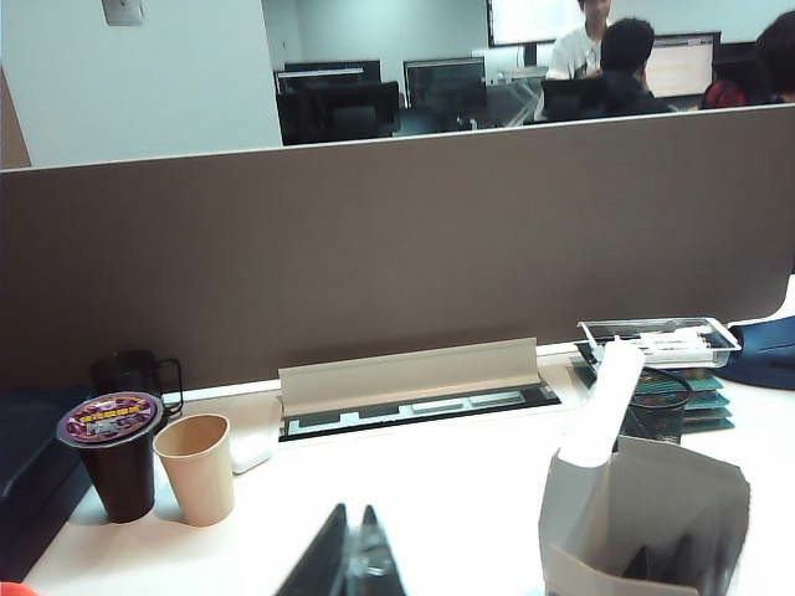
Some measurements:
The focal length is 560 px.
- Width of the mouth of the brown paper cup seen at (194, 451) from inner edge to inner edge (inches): 2.5 inches
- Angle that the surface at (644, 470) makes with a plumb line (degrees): 10 deg
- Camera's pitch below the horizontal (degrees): 22 deg
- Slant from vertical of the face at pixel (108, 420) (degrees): 81 deg
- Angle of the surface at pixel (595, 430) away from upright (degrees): 87 deg
